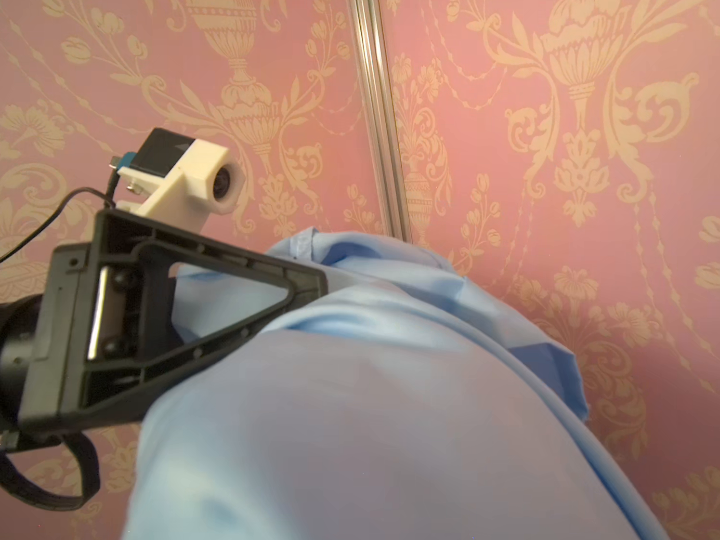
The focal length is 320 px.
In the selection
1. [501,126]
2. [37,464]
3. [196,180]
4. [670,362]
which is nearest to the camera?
[196,180]

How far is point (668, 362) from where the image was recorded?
0.299 meters

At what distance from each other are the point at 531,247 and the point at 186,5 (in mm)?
512

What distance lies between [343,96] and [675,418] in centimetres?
59.3

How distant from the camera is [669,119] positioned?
0.792ft

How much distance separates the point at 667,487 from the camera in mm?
339

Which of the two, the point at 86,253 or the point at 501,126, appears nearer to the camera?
the point at 86,253

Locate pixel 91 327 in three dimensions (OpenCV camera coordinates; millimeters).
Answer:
(-82, 17, 114)

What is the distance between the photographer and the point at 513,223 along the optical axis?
412 millimetres

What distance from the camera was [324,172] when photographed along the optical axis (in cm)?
54.0

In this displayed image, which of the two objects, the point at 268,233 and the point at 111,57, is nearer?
the point at 111,57

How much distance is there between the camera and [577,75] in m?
0.292

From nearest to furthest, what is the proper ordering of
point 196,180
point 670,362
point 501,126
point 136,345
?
point 136,345, point 196,180, point 670,362, point 501,126

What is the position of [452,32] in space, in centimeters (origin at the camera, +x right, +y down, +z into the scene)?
(12.2, -28.8, 40.0)

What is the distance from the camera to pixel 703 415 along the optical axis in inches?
11.22

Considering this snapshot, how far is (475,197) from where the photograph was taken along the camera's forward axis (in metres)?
0.453

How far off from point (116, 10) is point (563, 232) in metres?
0.556

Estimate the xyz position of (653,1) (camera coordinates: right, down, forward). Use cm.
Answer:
(23.9, -20.5, 22.8)

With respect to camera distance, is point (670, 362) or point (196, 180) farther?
point (670, 362)

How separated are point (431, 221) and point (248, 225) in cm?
29.3

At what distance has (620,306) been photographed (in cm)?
32.4

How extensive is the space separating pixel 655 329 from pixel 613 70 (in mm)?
244

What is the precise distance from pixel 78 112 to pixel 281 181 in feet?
0.737
